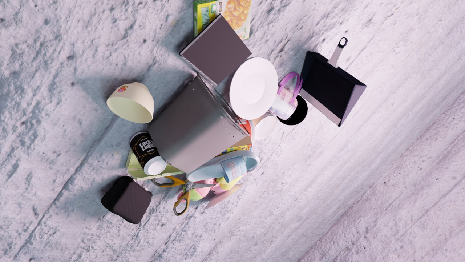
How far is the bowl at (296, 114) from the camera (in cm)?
129.3
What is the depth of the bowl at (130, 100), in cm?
85.7
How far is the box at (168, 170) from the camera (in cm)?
107.2
